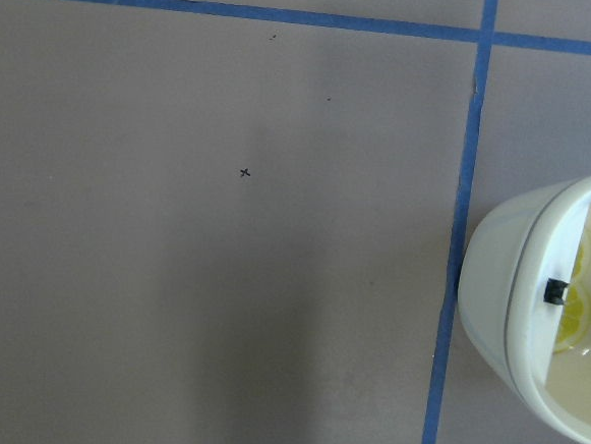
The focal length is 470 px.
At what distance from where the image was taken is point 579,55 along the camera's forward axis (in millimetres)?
344

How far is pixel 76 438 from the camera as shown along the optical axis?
1.242ft

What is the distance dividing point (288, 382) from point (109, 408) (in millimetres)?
144

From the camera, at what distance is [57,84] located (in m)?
0.38

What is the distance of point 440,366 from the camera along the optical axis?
0.35 meters

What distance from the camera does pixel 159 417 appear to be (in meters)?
0.37

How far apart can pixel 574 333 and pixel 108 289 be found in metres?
0.36

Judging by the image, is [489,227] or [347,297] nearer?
[489,227]

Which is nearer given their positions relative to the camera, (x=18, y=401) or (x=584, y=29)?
(x=584, y=29)

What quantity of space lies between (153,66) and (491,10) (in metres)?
0.26

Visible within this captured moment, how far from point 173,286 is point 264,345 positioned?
85 mm

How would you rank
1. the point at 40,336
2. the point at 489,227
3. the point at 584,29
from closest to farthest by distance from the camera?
the point at 489,227, the point at 584,29, the point at 40,336

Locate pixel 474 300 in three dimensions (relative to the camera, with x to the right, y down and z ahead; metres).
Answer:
(0.112, 0.049, 0.291)

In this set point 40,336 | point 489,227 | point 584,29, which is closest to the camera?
point 489,227

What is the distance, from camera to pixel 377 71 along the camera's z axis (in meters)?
0.36

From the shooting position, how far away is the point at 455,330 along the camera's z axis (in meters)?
0.35

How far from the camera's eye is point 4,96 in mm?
382

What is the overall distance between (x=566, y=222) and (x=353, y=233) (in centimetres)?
16.4

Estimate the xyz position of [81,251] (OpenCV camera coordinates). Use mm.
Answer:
(-169, 23, 377)

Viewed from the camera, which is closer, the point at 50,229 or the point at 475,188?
the point at 475,188

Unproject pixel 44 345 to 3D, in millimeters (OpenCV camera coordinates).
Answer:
(-200, 98, 381)

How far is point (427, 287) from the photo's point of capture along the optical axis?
0.35 m

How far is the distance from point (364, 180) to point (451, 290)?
0.11 meters
